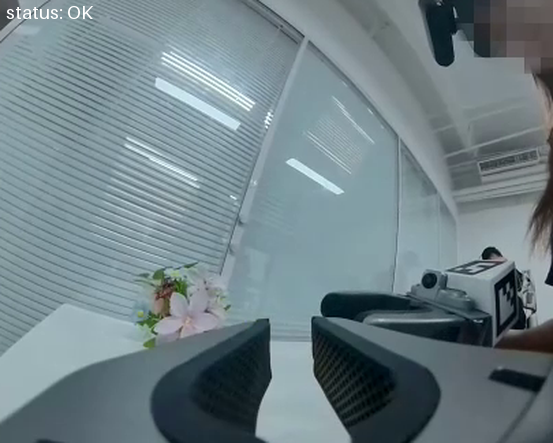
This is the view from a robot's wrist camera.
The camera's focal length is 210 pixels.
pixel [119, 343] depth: 349 mm
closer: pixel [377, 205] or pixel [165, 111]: pixel [165, 111]
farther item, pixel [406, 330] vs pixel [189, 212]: pixel [189, 212]
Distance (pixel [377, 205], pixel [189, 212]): 1040 mm
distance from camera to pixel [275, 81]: 855 mm
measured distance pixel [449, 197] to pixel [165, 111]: 3205 mm
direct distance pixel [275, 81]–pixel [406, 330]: 1044 mm
